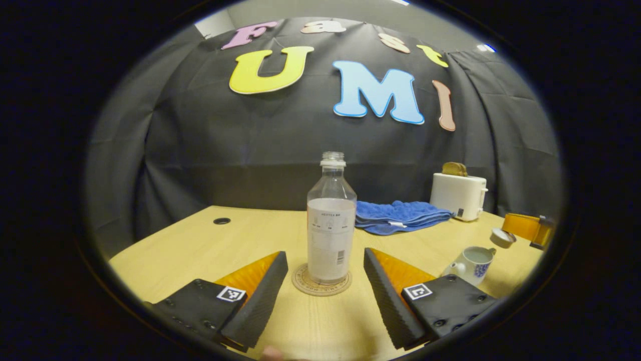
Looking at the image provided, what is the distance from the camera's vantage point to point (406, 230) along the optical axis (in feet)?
1.250

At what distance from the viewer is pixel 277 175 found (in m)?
0.532

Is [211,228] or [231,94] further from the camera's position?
[231,94]

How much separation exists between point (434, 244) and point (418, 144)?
0.432 metres

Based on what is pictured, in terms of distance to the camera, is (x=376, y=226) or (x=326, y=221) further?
(x=376, y=226)

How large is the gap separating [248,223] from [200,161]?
13.70 inches

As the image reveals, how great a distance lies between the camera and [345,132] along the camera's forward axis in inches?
20.34

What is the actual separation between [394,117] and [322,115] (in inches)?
10.54

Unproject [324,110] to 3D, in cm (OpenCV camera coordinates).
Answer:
(1.0, -28.2, 49.9)

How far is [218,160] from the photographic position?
500mm

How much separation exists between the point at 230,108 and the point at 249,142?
183mm

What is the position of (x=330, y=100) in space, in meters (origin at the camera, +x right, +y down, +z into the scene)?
(0.031, -0.328, 0.493)

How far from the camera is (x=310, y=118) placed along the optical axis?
501 millimetres

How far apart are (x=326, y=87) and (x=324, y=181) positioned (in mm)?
488

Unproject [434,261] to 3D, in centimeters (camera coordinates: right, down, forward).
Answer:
(22.7, 18.0, 22.3)

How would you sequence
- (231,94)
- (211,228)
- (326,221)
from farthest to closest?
(231,94), (211,228), (326,221)

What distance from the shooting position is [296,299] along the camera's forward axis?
0.166 m

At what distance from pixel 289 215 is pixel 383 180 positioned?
36.2 centimetres

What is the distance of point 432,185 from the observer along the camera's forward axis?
56.4 cm

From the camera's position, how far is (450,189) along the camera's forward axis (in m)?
0.460

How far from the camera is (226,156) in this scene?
500 mm

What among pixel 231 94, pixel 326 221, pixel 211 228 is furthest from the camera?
pixel 231 94

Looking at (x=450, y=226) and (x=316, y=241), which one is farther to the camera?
(x=450, y=226)
